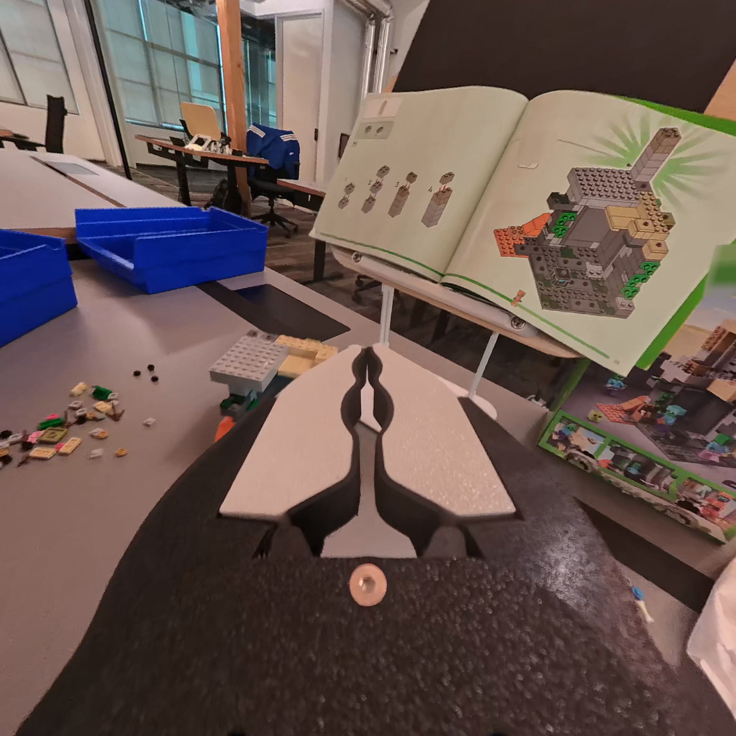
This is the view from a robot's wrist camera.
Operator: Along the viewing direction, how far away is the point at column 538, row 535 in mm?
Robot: Measured from the camera, the point at column 538, row 535 is 60 mm away.
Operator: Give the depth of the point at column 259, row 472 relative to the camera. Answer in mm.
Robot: Relative to the camera, the point at column 259, row 472 sits at a depth of 72 mm.
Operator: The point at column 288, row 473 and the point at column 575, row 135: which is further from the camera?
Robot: In this photo, of the point at column 288, row 473 and the point at column 575, row 135, the more distant one is the point at column 575, row 135.
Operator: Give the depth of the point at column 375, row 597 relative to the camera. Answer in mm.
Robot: The depth at the point at column 375, row 597 is 51 mm.
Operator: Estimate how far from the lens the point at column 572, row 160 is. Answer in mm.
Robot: The z-distance from the camera to the point at column 572, row 160 is 243 mm.
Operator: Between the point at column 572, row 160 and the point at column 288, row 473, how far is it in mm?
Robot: The point at column 572, row 160 lies at a distance from the point at column 288, row 473 of about 312 mm.
